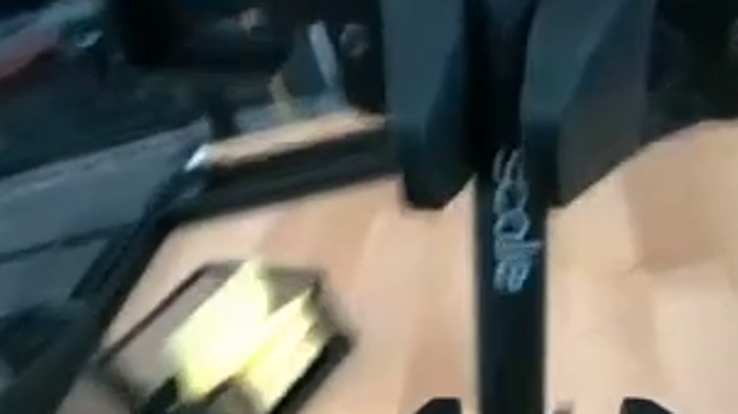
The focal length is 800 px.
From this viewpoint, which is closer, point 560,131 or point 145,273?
point 560,131

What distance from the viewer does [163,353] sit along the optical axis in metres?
0.432

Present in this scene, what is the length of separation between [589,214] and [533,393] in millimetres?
443

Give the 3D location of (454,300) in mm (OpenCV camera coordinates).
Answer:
(54, 58, 487)

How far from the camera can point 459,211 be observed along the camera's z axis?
0.580 m

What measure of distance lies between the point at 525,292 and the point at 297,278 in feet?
1.256

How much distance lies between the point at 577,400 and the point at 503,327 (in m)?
0.305

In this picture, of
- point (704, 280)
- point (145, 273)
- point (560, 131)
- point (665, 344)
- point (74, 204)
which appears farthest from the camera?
point (74, 204)

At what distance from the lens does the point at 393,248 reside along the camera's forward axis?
56.7 cm

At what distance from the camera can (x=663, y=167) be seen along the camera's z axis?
541mm

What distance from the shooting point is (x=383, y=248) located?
1.873 ft

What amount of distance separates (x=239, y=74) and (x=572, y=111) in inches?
4.41

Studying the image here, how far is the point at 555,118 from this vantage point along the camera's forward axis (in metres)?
0.080

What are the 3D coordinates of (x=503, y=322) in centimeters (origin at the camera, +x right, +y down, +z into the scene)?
(1.7, 1.4, 9.6)

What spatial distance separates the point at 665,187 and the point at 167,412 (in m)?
0.342

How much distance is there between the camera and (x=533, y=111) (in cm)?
8.2

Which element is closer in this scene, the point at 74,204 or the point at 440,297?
the point at 440,297

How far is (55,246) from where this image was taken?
3.032 m

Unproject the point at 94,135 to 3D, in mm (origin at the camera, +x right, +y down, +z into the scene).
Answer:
(-1180, -296, 3695)

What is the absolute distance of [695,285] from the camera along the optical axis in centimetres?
42.2

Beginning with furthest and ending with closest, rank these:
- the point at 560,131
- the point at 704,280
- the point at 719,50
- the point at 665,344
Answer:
the point at 704,280 → the point at 665,344 → the point at 719,50 → the point at 560,131

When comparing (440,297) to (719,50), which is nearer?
(719,50)

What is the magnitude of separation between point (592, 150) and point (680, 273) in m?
0.380
